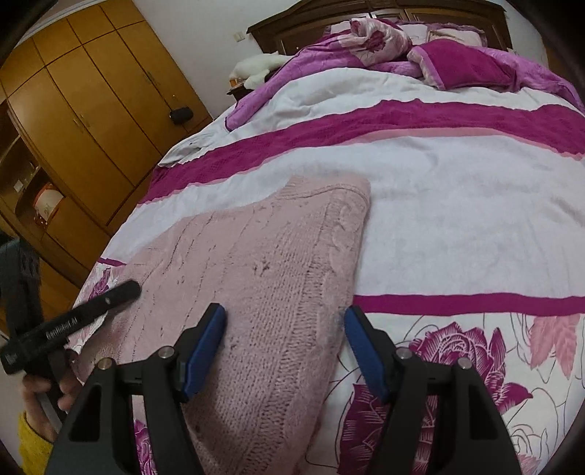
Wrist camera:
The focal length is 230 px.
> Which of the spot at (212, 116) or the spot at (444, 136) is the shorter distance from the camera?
the spot at (444, 136)
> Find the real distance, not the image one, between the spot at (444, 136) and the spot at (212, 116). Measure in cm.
approx. 249.9 cm
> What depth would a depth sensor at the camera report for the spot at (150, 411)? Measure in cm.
approx. 4.2 cm
